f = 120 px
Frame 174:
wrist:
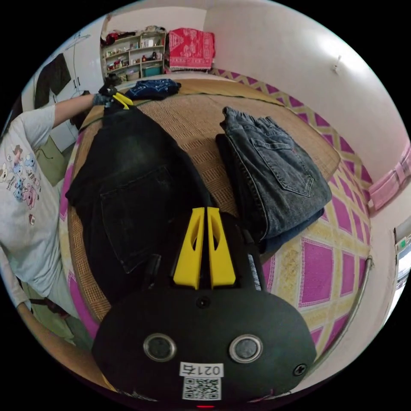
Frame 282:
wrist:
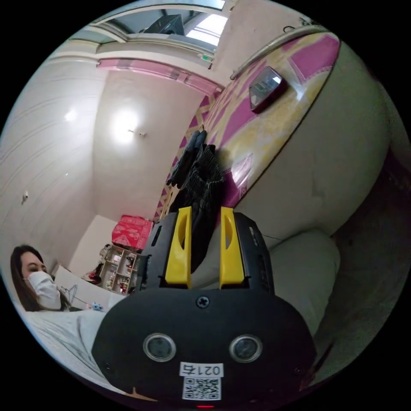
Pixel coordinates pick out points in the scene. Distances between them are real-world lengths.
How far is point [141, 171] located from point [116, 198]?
1321 millimeters
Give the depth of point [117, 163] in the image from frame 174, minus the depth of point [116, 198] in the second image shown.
-2660 millimeters
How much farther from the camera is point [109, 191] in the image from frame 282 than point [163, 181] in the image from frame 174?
2479 millimeters
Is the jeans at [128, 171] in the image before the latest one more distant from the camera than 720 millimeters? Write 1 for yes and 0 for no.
0
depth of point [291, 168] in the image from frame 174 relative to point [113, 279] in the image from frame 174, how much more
132 millimeters
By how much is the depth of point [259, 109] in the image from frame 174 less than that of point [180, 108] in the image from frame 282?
977 millimeters
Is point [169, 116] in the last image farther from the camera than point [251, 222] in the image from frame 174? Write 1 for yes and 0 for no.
1
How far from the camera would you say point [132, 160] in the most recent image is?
2306 millimeters
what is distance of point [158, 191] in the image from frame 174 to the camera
280 millimeters
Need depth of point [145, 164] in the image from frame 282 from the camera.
2438 millimeters
